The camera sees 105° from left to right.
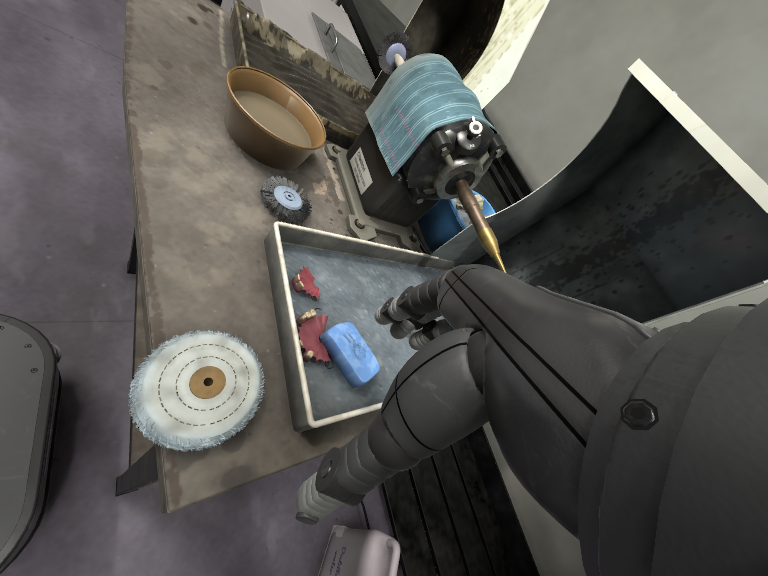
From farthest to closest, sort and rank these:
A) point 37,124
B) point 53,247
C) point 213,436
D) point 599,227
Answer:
point 37,124 → point 53,247 → point 599,227 → point 213,436

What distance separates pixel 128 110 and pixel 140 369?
0.26m

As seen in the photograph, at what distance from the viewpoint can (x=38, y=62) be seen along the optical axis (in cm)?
102.5

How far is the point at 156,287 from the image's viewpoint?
22.6 cm

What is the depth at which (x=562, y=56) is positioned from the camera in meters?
1.23

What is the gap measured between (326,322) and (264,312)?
6.1 cm

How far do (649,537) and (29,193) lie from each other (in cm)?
134.3

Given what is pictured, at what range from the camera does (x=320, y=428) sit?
25.6 centimetres

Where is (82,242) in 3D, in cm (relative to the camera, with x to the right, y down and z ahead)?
(-88.0, -13.3, 86.3)

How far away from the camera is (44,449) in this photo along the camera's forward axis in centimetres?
49.2

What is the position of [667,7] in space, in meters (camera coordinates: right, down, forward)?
(0.957, -0.947, 0.998)

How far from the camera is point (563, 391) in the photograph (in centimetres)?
5.1

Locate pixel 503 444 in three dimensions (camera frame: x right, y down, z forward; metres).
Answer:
(0.025, 0.033, 0.062)

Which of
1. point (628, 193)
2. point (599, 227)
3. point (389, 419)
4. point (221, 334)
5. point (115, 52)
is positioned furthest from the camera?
point (115, 52)

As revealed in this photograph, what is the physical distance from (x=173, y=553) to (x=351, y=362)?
0.83 meters

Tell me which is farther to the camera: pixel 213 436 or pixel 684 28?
pixel 684 28

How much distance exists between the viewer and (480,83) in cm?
47.3

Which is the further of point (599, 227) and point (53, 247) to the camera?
point (53, 247)

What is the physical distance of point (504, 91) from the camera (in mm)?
1403

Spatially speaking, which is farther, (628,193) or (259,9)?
(259,9)

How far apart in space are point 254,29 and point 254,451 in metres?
0.60

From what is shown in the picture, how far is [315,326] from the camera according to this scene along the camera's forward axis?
29.4 centimetres

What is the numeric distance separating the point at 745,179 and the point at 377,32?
4.389 ft
